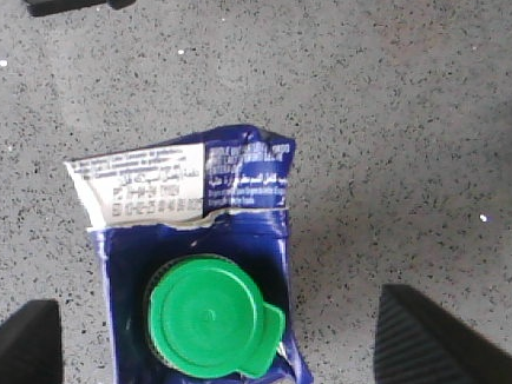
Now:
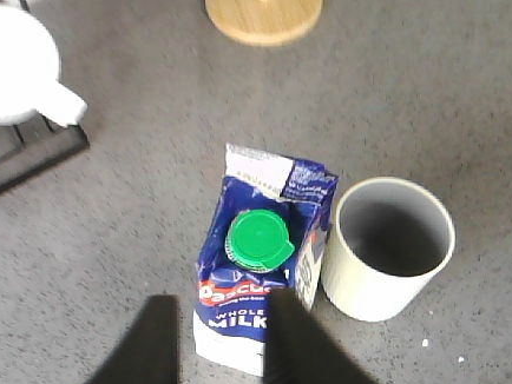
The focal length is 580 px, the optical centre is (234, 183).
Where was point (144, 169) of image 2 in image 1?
[392, 4]
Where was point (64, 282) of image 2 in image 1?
[271, 110]
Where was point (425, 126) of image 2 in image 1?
out of view
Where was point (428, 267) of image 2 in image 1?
out of view
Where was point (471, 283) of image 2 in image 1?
out of view
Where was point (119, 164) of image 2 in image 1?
out of view
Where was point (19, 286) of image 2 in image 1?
[218, 98]
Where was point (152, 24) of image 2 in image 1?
out of view
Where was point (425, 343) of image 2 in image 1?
out of view
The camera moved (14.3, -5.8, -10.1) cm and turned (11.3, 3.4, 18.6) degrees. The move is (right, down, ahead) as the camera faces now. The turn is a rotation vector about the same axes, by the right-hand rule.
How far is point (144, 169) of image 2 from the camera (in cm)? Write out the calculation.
Match in image 1: (392, 4)
Lens distortion: small
With the camera's turn undone = (392, 4) rotated by (-11.3, -3.4, -18.6) degrees = (306, 90)
Shift in x = 306 − 144 = 162 px
Pixels from centre = 306 − 234 = 72 px
Depth = (focal length × move right − pixels from centre × move ahead) / shift = (580 × 14.3 − 72 × (-10.1)) / 162 = (8294 − (-727.2)) / 162 = 9021.2 / 162 = 55.7 cm
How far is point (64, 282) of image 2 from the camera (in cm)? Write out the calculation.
Match in image 1: (271, 110)
Lens distortion: small
With the camera's turn undone = (271, 110) rotated by (-11.3, -3.4, -18.6) degrees = (230, 221)
Shift in x = 230 − 64 = 166 px
Pixels from centre = 230 − 234 = -4 px
Depth = (focal length × move right − pixels from centre × move ahead) / shift = (580 × 14.3 − (-4) × (-10.1)) / 166 = (8294 − 40.4) / 166 = 8253.6 / 166 = 49.7 cm
